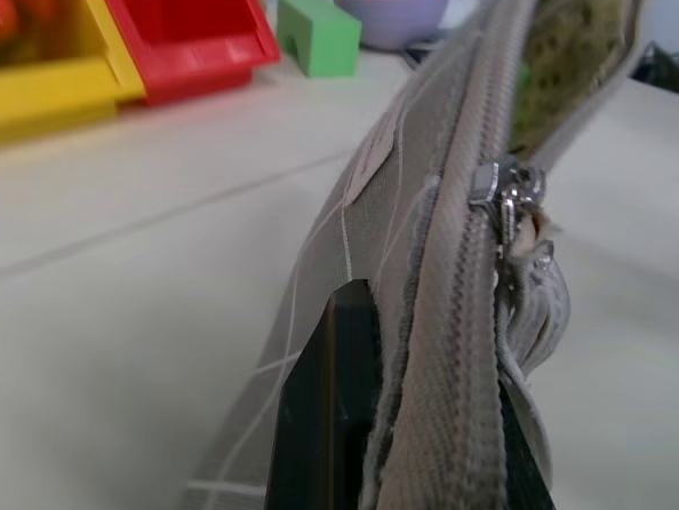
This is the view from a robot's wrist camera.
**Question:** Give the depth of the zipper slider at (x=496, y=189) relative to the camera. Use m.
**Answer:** 0.069 m

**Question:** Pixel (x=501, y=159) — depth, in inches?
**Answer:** 2.8 in

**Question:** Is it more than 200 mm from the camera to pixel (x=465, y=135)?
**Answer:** Nope

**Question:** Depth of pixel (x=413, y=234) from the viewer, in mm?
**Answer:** 72 mm

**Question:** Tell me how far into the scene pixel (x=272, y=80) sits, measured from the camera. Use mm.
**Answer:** 406 mm

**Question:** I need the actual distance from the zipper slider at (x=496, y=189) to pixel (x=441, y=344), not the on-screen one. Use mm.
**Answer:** 26 mm

